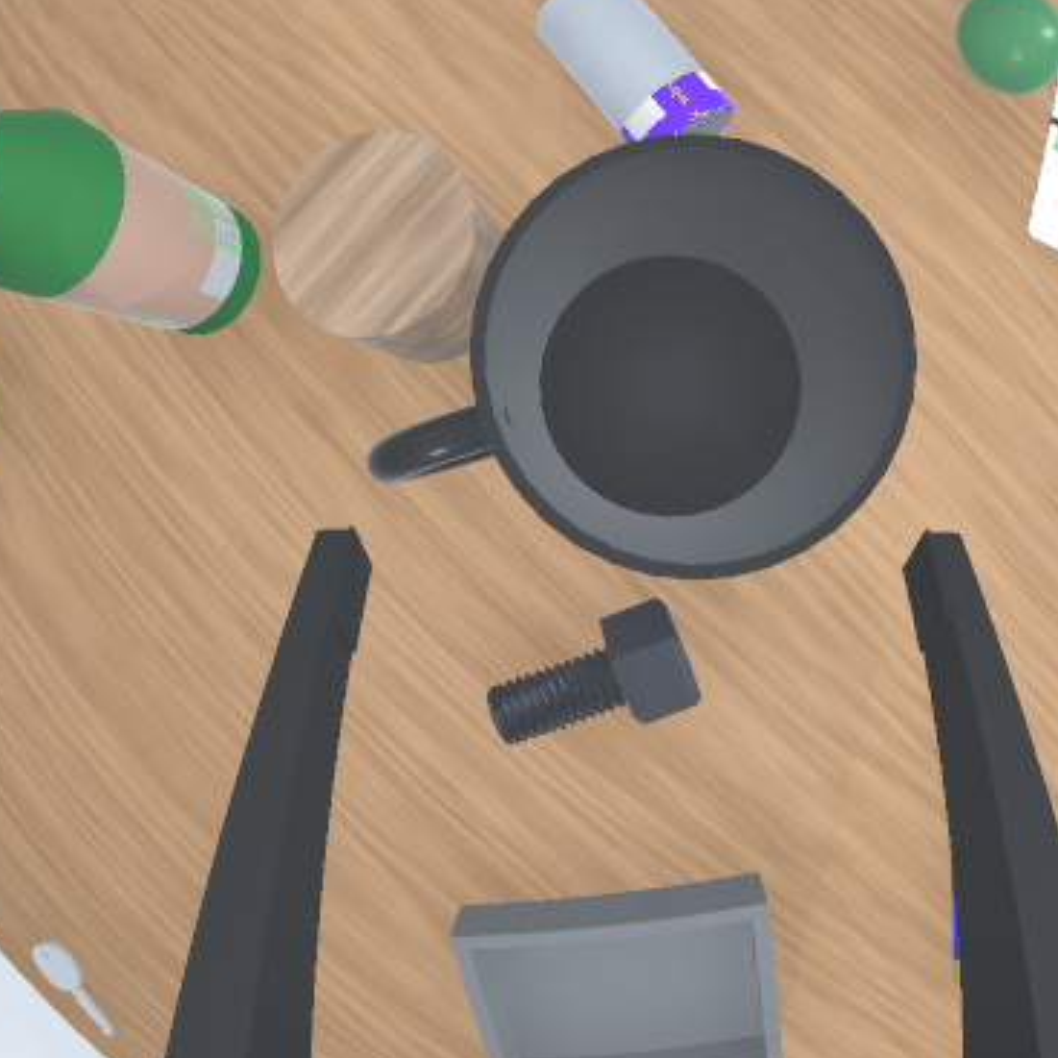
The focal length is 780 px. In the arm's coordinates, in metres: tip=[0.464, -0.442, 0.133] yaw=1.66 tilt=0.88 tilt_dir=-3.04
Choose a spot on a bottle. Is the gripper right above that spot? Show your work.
Bottle: pixel (64, 211)
Spot straight below the gripper: (636, 507)
Gap right in the picture ≈ -0.131 m
Gap up in the picture ≈ 0.072 m
Picture right, in the arm's axes = (cos(yaw), sin(yaw)) = (cos(1.66), sin(1.66)) = (-0.089, 0.996)
Picture up, in the arm's axes = (-sin(yaw), cos(yaw)) = (-0.996, -0.089)
Move = gap right × picture right + gap up × picture up = -0.131 × (-0.089, 0.996) + 0.072 × (-0.996, -0.089) = (-0.060, -0.137) m
Goal = tip + move = (0.464, -0.442) + (-0.060, -0.137) = (0.404, -0.579) m
Distance to move = √((-0.060)² + (-0.137)²) = 0.150 m
Lined up (within 0.02 m)? 0.150 ≥ 0.02, so no
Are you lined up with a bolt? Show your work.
Bolt: pixel (592, 681)
Spot straight below the gripper: (636, 507)
Gap right in the picture ≈ -0.012 m
Gap up in the picture ≈ -0.049 m
Picture right, in the arm's axes = (cos(yaw), sin(yaw)) = (cos(1.66), sin(1.66)) = (-0.089, 0.996)
Picture up, in the arm's axes = (-sin(yaw), cos(yaw)) = (-0.996, -0.089)
Move = gap right × picture right + gap up × picture up = -0.012 × (-0.089, 0.996) + (-0.049) × (-0.996, -0.089) = (0.050, -0.008) m
Goal = tip + move = (0.464, -0.442) + (0.050, -0.008) = (0.514, -0.450) m
Distance to move = √(0.050² + (-0.008)²) = 0.051 m
Lined up (within 0.02 m)? 0.051 ≥ 0.02, so no
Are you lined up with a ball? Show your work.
Ball: pixel (1010, 38)
Spot straight below the gripper: (636, 507)
Gap right in the picture ≈ 0.120 m
Gap up in the picture ≈ 0.148 m
Picture right, in the arm's axes = (cos(yaw), sin(yaw)) = (cos(1.66), sin(1.66)) = (-0.089, 0.996)
Picture up, in the arm's axes = (-sin(yaw), cos(yaw)) = (-0.996, -0.089)
Move = gap right × picture right + gap up × picture up = 0.120 × (-0.089, 0.996) + 0.148 × (-0.996, -0.089) = (-0.158, 0.106) m
Goal = tip + move = (0.464, -0.442) + (-0.158, 0.106) = (0.306, -0.336) m
Distance to move = √((-0.158)² + 0.106²) = 0.190 m
Lined up (within 0.02 m)? 0.190 ≥ 0.02, so no
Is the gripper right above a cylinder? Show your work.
Cylinder: pixel (384, 246)
Spot straight below the gripper: (636, 507)
Gap right in the picture ≈ -0.061 m
Gap up in the picture ≈ 0.067 m
Picture right, in the arm's axes = (cos(yaw), sin(yaw)) = (cos(1.66), sin(1.66)) = (-0.089, 0.996)
Picture up, in the arm's axes = (-sin(yaw), cos(yaw)) = (-0.996, -0.089)
Move = gap right × picture right + gap up × picture up = -0.061 × (-0.089, 0.996) + 0.067 × (-0.996, -0.089) = (-0.061, -0.067) m
Goal = tip + move = (0.464, -0.442) + (-0.061, -0.067) = (0.403, -0.509) m
Distance to move = √((-0.061)² + (-0.067)²) = 0.091 m
Lined up (within 0.02 m)? 0.091 ≥ 0.02, so no
